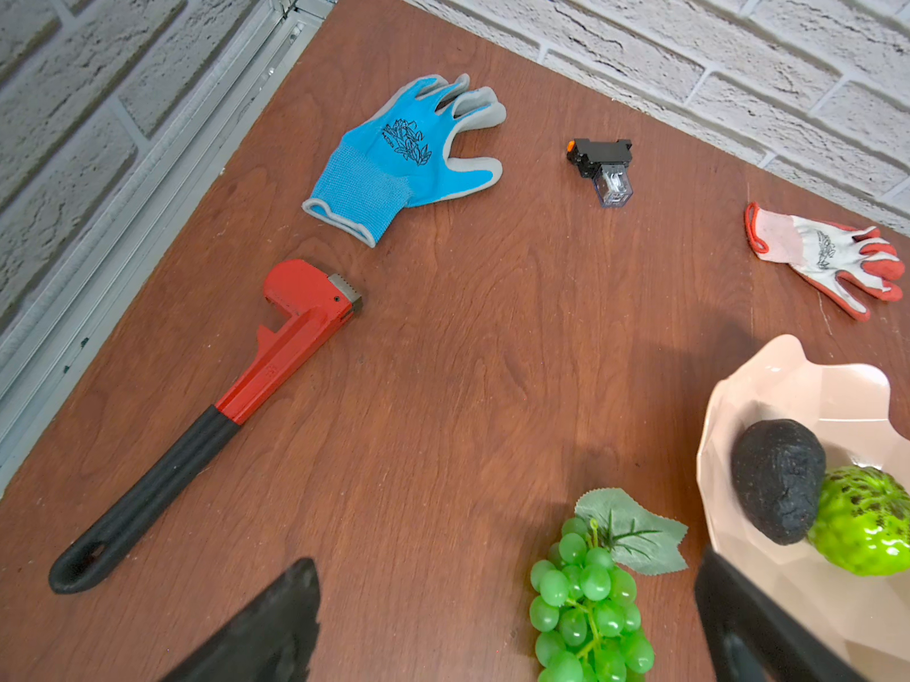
> If this picture were rotated 180 degrees, would the dark bumpy avocado-like fruit @ (x=778, y=458) end up to the left or right of the red pipe wrench @ (x=320, y=302)?
Left
> Exchanging the red pipe wrench @ (x=320, y=302) with the dark bumpy avocado-like fruit @ (x=778, y=458), does the dark bumpy avocado-like fruit @ (x=778, y=458) travel toward the image's right or left side?
Left
> Suppose a fan blew on the leaf @ (x=642, y=538) from the side that faces away from the centre of the picture. Which way would it get pushed, right or left?
Left
